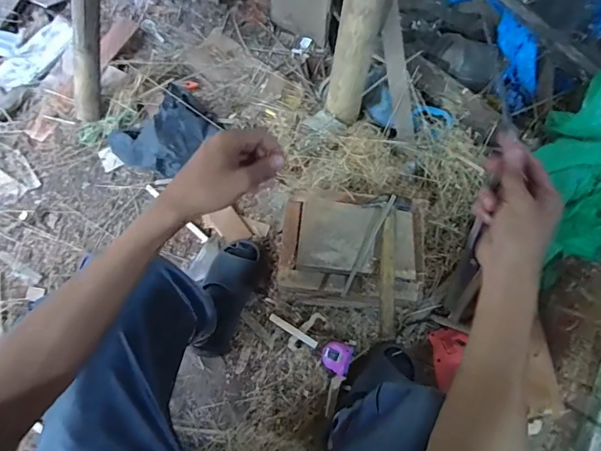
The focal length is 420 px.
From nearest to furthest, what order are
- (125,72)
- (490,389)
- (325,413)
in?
(490,389) → (325,413) → (125,72)

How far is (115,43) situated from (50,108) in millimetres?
246

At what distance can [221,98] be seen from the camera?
3.617ft

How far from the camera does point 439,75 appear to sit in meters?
0.98

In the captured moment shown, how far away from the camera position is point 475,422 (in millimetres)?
350

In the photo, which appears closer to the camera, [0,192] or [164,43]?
[0,192]

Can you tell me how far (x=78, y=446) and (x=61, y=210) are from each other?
676mm

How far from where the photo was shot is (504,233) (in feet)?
1.27

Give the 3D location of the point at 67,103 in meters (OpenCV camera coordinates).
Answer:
(-0.596, -0.312, 1.084)

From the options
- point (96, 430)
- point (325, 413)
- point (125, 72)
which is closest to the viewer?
point (96, 430)

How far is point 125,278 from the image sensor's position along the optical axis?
37.6cm

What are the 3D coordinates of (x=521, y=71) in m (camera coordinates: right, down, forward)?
(0.495, -0.346, 0.948)

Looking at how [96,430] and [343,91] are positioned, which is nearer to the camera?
[96,430]

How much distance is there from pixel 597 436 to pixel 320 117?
844mm

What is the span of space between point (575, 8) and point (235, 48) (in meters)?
0.78

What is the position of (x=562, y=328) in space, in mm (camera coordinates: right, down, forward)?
(523, 206, 845)

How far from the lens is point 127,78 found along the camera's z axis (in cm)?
108.4

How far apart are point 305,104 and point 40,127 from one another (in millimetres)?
669

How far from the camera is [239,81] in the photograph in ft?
3.66

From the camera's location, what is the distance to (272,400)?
0.85 metres

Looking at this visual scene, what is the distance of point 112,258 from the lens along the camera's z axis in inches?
14.45

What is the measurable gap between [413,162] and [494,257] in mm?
597

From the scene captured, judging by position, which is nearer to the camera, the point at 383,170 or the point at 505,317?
the point at 505,317
